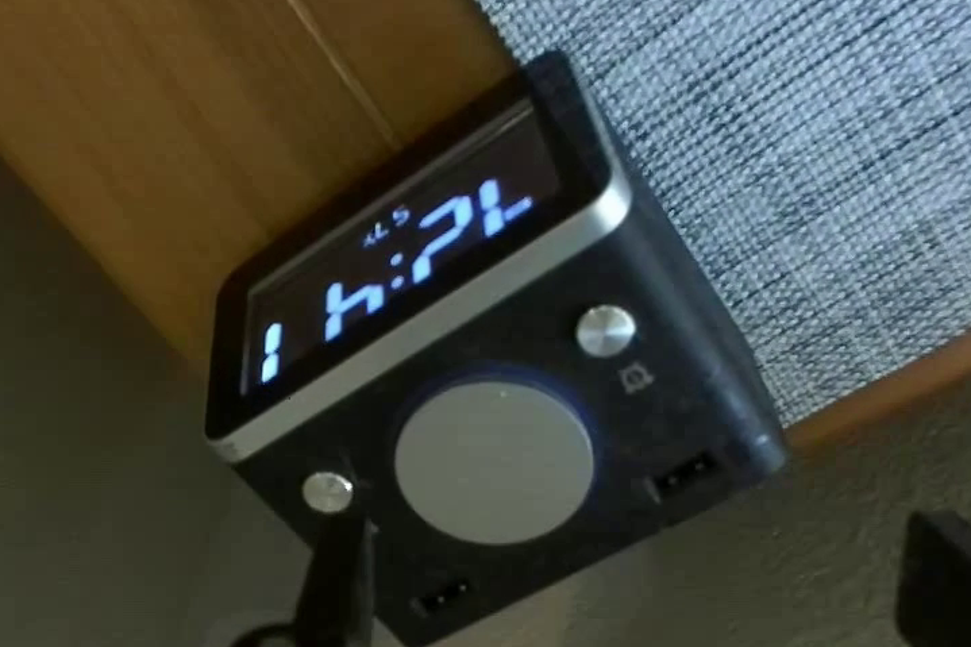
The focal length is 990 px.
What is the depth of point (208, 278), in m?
0.252
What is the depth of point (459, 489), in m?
0.200
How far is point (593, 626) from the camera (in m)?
0.372
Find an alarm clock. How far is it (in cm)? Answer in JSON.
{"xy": [449, 364], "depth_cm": 19.1}
